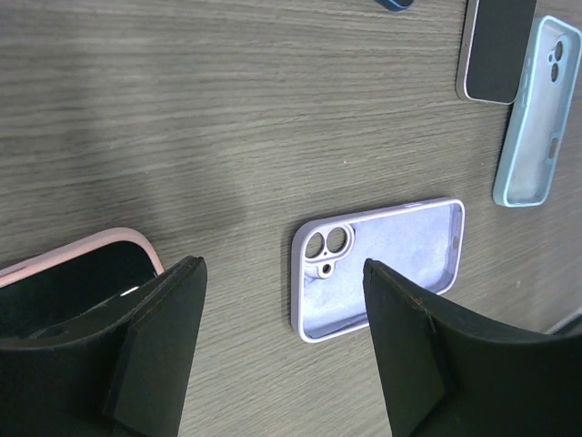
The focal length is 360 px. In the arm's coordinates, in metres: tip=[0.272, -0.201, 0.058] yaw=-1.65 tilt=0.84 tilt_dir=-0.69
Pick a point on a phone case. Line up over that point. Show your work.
Phone case: at (540, 111)
Going straight down, the gripper lands at: (238, 239)
Offset right in the image: about 0.286 m
Offset up in the image: about 0.075 m
Image right, in the arm's axes = (cos(yaw), sin(yaw)) = (cos(-1.65), sin(-1.65)) = (-0.079, -0.997)
Image up, in the arm's axes = (-sin(yaw), cos(yaw)) = (0.997, -0.079)
Move = offset right * image right + offset up * image up = 0.286 * (-0.079, -0.997) + 0.075 * (0.997, -0.079) = (0.052, -0.291) m
Goal = tip + move = (0.272, -0.201) + (0.052, -0.291) = (0.324, -0.492) m
Length of the move = sqrt(0.052^2 + (-0.291)^2) = 0.296 m
Already lined up (within 0.02 m)? 0.296 >= 0.02, so no
